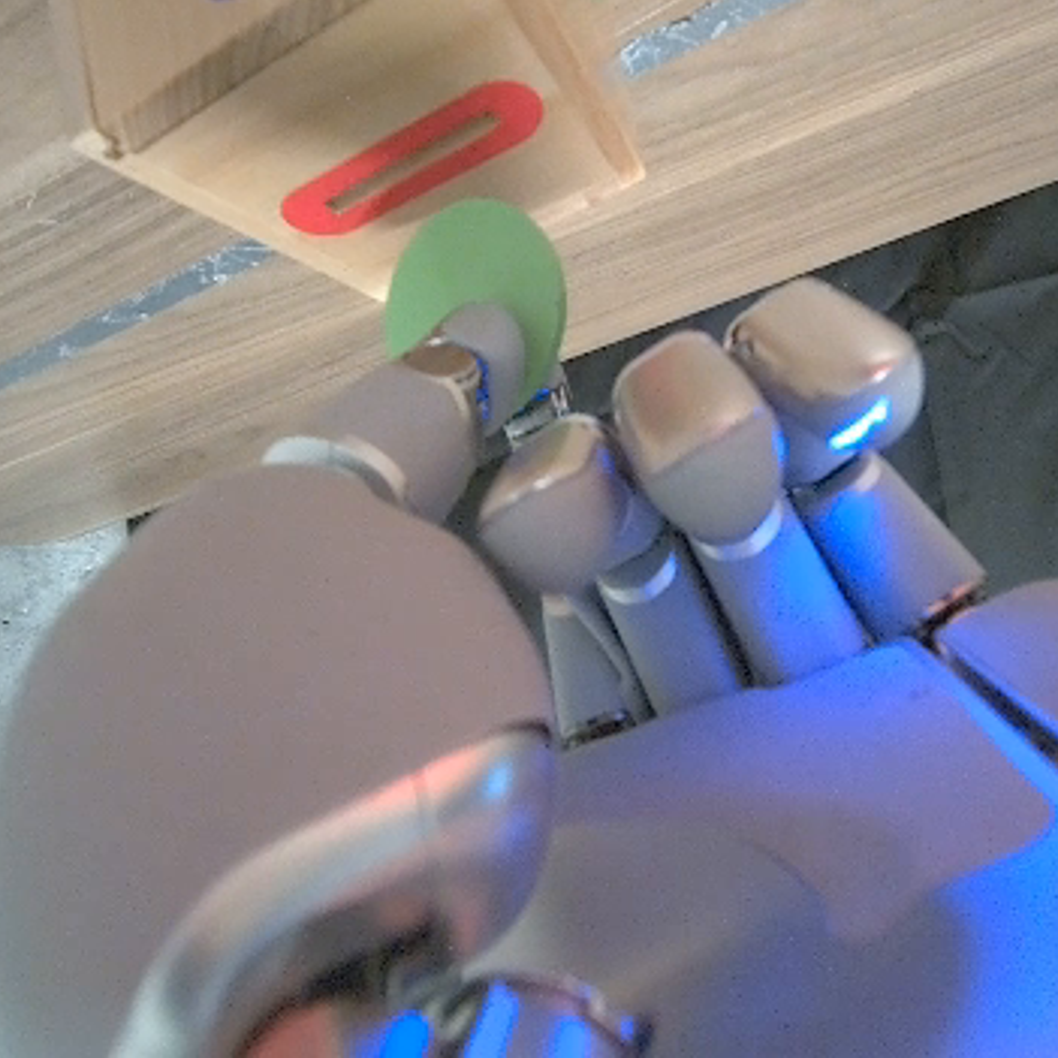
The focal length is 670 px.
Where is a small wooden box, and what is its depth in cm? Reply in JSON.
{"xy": [321, 103], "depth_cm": 12.9}
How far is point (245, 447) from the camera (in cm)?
54.6
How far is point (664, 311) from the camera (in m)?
0.500
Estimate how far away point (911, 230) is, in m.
0.479
